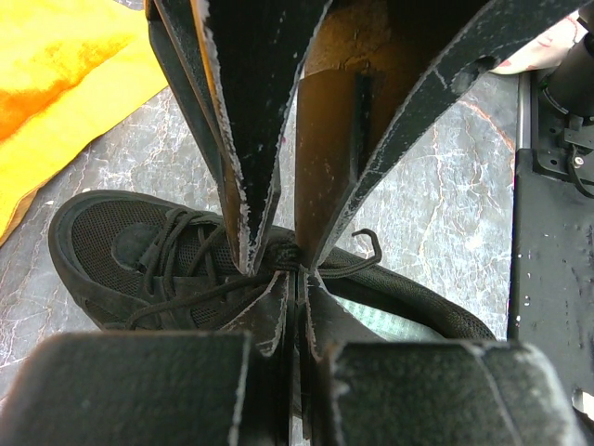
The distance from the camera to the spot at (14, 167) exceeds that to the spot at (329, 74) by 0.175 metres.
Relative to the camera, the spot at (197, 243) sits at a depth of 0.192 metres.
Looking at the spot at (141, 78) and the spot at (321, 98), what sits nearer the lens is the spot at (321, 98).
